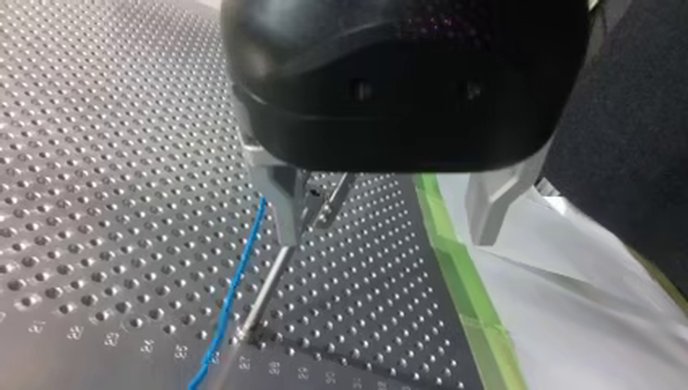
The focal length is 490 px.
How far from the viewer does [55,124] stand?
0.418 meters

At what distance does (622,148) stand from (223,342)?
734 millimetres

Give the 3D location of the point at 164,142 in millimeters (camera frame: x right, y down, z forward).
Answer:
(-174, -64, 465)

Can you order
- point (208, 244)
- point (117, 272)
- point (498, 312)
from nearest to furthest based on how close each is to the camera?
point (117, 272), point (208, 244), point (498, 312)

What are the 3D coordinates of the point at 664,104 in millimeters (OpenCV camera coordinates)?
(483, -162, 758)

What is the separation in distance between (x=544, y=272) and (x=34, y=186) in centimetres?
52.9

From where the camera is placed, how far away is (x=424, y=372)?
37.7 cm

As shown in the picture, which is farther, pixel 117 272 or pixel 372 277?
pixel 372 277

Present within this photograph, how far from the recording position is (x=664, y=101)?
2.488 feet

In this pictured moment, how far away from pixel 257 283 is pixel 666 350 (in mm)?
505

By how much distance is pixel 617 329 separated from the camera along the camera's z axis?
57.1 centimetres

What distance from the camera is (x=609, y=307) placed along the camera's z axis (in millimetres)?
603

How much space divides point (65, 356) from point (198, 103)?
0.343 metres

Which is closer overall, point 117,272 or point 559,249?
point 117,272

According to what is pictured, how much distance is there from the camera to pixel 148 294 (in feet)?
1.069

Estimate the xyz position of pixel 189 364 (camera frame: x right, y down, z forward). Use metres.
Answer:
(-0.097, 0.093, 0.299)

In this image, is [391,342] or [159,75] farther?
[159,75]

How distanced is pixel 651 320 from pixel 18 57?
0.770 m

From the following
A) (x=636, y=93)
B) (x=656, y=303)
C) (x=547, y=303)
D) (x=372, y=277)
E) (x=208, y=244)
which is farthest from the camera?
(x=636, y=93)

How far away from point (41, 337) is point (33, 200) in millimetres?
116

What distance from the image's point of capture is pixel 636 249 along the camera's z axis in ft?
2.635

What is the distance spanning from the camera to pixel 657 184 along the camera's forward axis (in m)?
0.769

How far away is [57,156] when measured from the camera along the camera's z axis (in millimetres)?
389
